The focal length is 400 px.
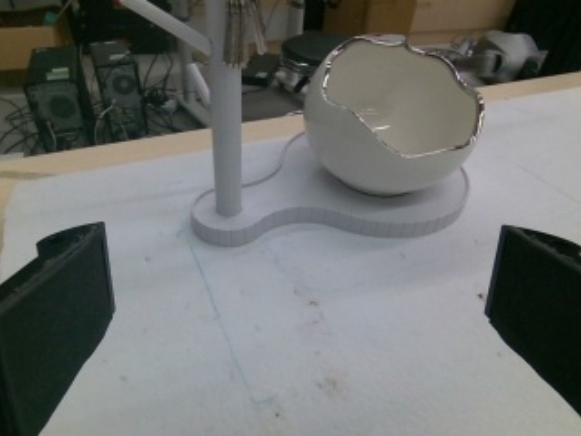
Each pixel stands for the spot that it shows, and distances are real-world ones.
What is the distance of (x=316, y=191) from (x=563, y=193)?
0.772ft

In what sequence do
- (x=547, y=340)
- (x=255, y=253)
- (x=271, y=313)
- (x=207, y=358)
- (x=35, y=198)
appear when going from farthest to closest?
(x=35, y=198)
(x=255, y=253)
(x=271, y=313)
(x=207, y=358)
(x=547, y=340)

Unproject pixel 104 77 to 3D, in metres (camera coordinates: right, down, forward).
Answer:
(-0.709, -0.536, 1.442)

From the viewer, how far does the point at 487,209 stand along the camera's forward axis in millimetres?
353

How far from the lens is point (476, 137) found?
0.296 m

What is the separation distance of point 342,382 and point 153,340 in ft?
0.364

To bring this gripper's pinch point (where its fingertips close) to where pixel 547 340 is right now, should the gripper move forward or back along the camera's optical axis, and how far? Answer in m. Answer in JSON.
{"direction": "back", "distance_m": 0.032}

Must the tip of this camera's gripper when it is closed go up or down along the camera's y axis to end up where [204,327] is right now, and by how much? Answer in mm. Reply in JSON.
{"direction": "down", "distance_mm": 59}

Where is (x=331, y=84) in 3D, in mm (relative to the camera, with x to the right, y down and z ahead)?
(32, -109, 324)

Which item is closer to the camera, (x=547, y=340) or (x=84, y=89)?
(x=547, y=340)

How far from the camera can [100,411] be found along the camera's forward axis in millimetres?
193

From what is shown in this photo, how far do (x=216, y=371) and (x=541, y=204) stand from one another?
31.7 centimetres

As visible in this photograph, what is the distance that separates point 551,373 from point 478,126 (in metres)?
0.255

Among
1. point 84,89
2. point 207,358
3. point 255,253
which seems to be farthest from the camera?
point 84,89

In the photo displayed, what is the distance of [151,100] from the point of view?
1.910 meters

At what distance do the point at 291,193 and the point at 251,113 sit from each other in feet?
5.549

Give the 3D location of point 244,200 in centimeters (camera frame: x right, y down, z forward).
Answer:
(-3.8, -1.4, 31.5)

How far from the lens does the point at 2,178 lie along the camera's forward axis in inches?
14.43

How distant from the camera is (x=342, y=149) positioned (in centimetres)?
29.1

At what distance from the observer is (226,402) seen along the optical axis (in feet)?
0.668

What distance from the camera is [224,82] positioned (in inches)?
9.30

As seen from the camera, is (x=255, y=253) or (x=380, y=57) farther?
(x=380, y=57)

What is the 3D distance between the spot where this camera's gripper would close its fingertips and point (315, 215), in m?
0.203

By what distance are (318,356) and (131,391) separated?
0.343ft

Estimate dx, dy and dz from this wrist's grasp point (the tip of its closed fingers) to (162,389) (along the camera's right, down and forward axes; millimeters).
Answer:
(-69, 84, 91)

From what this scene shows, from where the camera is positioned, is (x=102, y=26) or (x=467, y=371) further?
(x=102, y=26)

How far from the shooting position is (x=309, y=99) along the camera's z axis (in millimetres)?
308
